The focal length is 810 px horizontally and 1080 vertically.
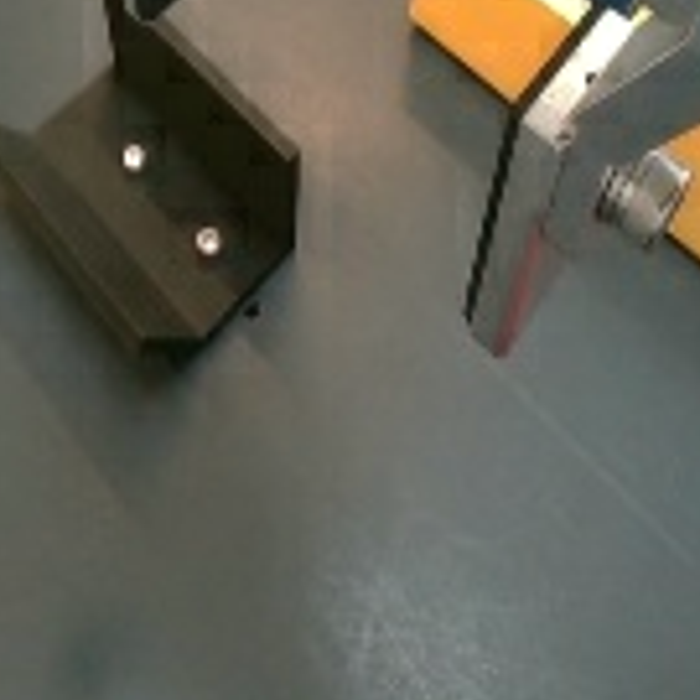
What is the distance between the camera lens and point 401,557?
1.009 feet

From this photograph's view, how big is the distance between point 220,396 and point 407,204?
0.362ft

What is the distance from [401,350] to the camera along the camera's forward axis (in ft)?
1.120

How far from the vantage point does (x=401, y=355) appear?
340 mm

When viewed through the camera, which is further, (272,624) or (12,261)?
(12,261)

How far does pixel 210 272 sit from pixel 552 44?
16.9cm

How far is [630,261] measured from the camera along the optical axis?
0.367 meters

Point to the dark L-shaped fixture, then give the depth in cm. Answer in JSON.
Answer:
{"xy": [152, 194], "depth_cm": 35.6}

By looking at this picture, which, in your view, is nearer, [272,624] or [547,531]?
[272,624]

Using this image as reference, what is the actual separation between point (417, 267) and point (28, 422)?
17.1 cm

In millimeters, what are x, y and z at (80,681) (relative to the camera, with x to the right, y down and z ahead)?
(-95, 87, 280)

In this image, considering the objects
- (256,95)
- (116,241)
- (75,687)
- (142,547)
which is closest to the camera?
(75,687)

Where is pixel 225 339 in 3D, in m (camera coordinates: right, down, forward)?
(-0.052, -0.003, 0.337)

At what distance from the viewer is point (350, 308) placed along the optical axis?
34.7 cm

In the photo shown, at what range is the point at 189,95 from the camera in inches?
13.55

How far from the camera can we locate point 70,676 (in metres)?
0.281

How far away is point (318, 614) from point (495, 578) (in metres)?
0.066

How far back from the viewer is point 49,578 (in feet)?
0.961
